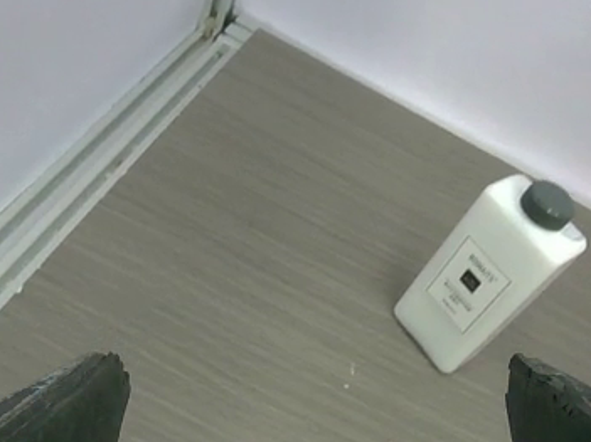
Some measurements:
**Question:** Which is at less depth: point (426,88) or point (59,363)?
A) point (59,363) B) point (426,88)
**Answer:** A

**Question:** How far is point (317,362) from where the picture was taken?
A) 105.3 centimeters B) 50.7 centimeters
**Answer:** B

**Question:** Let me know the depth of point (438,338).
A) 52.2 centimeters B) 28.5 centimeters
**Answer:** A

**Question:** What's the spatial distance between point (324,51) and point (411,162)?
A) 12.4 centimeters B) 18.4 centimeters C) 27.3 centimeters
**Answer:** B

